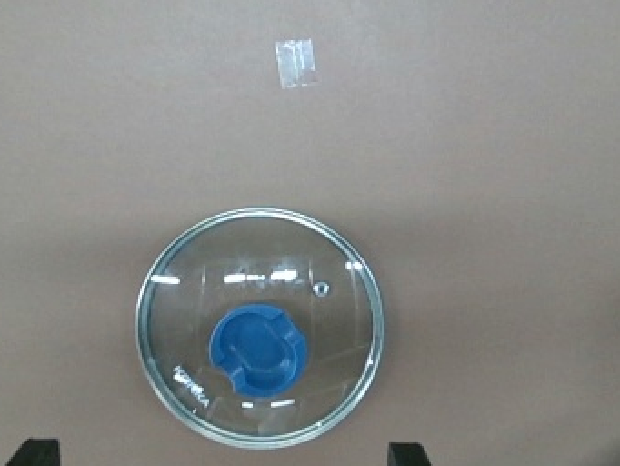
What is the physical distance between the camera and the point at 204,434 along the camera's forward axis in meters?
0.501

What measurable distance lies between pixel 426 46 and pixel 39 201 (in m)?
0.282

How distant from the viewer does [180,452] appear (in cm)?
50.7

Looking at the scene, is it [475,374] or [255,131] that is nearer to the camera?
[255,131]

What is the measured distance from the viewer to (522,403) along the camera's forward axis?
1.679 ft

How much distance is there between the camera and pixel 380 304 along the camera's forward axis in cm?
49.3

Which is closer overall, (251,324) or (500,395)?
(251,324)

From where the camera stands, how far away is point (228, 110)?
46.8cm

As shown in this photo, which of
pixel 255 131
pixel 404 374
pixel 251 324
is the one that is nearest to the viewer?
pixel 251 324

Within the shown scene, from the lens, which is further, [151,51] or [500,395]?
[500,395]

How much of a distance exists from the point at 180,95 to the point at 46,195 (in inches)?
4.54

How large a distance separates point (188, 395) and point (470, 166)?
25.2cm

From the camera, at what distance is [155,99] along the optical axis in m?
0.464

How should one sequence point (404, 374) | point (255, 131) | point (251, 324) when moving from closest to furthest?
point (251, 324)
point (255, 131)
point (404, 374)

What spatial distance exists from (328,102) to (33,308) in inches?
9.79

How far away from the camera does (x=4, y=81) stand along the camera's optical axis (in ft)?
1.500

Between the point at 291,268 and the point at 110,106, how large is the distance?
0.165 m

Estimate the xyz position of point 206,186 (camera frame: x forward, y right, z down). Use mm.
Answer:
(476, -71, -32)

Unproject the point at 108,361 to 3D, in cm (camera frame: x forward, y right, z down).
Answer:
(49.3, -14.3, 9.0)

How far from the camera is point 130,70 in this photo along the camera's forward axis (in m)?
0.460

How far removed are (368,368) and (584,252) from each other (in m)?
0.169

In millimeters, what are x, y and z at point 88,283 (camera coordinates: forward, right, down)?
(483, -154, 35)

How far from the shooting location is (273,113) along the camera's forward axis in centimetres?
47.0
